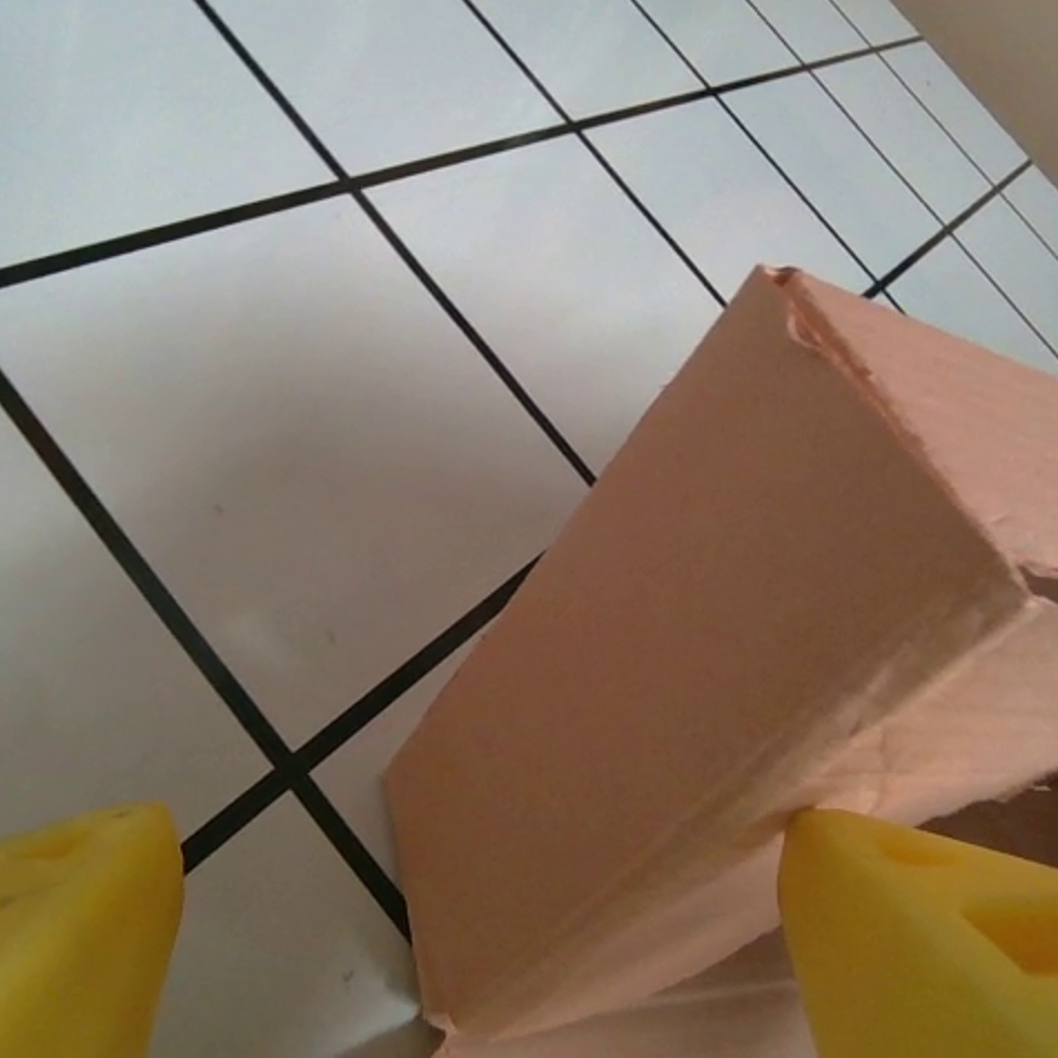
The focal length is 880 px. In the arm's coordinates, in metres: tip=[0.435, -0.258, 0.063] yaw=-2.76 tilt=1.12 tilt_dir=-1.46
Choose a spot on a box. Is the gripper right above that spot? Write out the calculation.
Box: pixel (869, 573)
Going straight down, the gripper lands at: (313, 923)
Error right in the image ~ 0.010 m
Error up in the image ~ 0.013 m
Image right, in the arm's axes = (cos(yaw), sin(yaw)) = (cos(-2.76), sin(-2.76)) = (-0.928, -0.372)
Image up, in the arm's axes = (-sin(yaw), cos(yaw)) = (0.372, -0.928)
Move = error right * image right + error up * image up = 0.010 * (-0.928, -0.372) + 0.013 * (0.372, -0.928) = (-0.004, -0.016) m
New position = tip + move = (0.435, -0.258) + (-0.004, -0.016) = (0.431, -0.274) m
Length of the move = sqrt((-0.004)**2 + (-0.016)**2) = 0.016 m
Lined up (within 0.02 m)? 0.016 < 0.02, so yes
